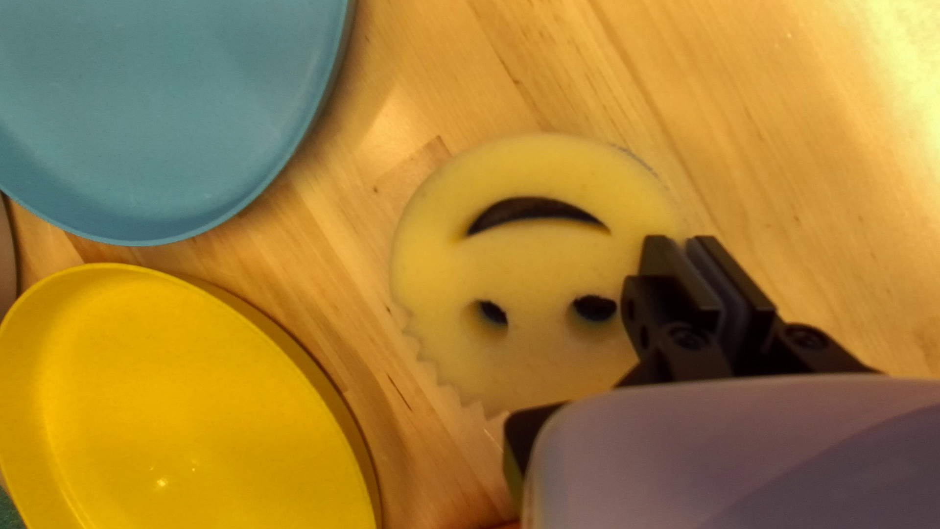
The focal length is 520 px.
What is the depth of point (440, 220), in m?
0.166
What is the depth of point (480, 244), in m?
0.165
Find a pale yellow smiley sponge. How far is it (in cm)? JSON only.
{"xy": [530, 217], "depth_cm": 16.1}
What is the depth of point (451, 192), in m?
0.163
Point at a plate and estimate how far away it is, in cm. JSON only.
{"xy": [164, 92], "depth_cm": 23.7}
